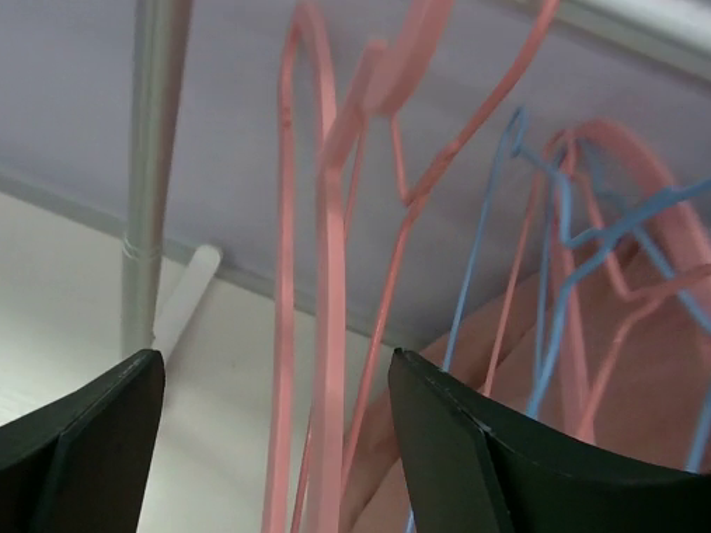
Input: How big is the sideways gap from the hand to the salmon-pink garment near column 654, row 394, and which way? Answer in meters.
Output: 0.203 meters right.
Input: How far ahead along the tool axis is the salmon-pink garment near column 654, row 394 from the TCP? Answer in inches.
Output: Approx. 2.6 inches.
